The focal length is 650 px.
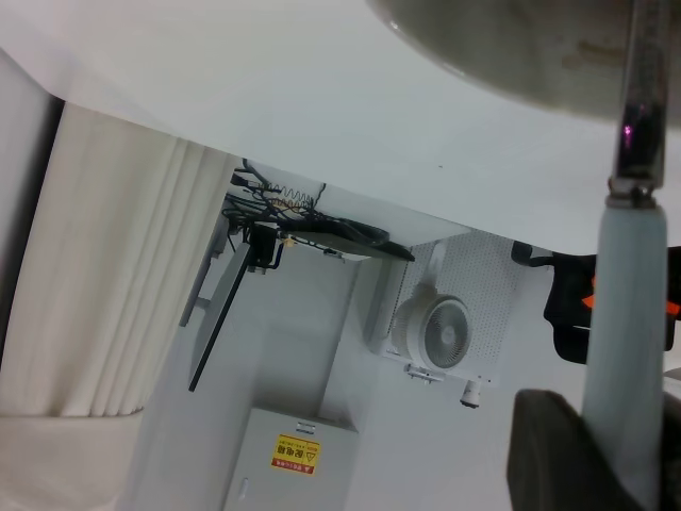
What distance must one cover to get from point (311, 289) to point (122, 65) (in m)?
2.065

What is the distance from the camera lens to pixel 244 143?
608 mm

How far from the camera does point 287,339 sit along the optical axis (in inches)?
99.06

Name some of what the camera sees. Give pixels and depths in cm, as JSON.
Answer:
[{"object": "blue spoon", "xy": [627, 351], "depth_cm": 10.5}]

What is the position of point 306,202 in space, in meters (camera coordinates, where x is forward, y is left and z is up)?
(1.284, 0.056, 0.116)

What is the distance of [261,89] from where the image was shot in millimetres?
437

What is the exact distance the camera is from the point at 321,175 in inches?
25.32

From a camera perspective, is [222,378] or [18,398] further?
[222,378]

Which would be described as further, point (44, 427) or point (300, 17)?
point (44, 427)

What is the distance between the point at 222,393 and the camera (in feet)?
8.080

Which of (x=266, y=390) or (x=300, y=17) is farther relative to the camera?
(x=266, y=390)

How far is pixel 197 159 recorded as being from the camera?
2.334 ft

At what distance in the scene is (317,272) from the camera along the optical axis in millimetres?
2525

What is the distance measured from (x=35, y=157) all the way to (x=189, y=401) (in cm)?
189.5

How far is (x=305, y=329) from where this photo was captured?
253.1 cm

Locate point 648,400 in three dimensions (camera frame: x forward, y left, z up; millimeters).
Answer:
(104, -50, -22)

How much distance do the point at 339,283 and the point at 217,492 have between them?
919 mm

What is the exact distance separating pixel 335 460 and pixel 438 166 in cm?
223.3
